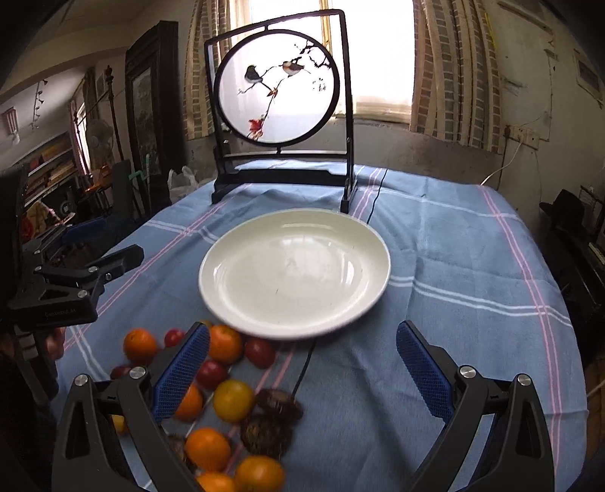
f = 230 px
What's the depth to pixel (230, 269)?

33.3 centimetres

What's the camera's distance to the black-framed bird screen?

41.3 centimetres

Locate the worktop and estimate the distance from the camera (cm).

(454, 257), 32.6 centimetres

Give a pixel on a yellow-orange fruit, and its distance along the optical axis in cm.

(233, 400), 15.9 centimetres

